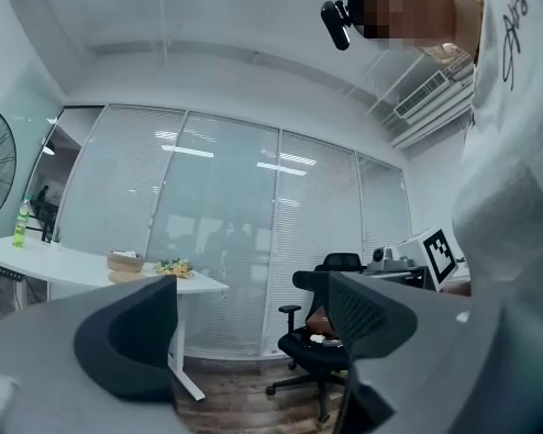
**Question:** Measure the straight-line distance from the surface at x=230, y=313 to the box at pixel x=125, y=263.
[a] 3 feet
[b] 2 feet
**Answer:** [a]

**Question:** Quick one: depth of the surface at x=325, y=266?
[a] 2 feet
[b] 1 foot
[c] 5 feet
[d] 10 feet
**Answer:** [c]

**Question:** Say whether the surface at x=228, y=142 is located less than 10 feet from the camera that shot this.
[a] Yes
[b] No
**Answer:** [a]

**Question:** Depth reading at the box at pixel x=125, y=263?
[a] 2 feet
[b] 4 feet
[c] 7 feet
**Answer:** [a]

